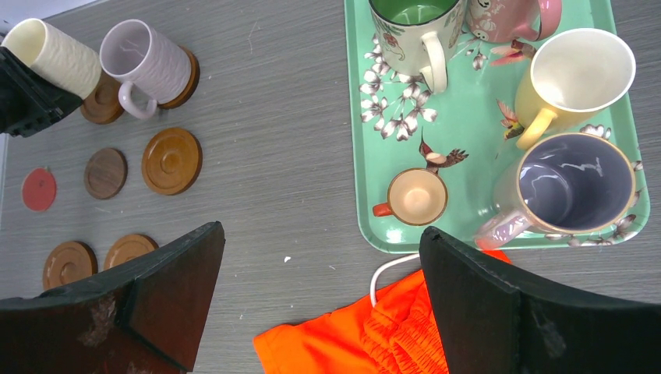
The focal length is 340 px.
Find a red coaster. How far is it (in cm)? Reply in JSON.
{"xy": [40, 187], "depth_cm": 62.0}
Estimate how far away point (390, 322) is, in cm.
37.5
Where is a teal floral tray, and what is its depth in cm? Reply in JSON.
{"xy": [397, 113], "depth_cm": 44.7}
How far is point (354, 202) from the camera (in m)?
0.451
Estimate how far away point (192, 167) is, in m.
0.520
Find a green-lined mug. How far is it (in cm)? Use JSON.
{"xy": [428, 33], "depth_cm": 35.1}
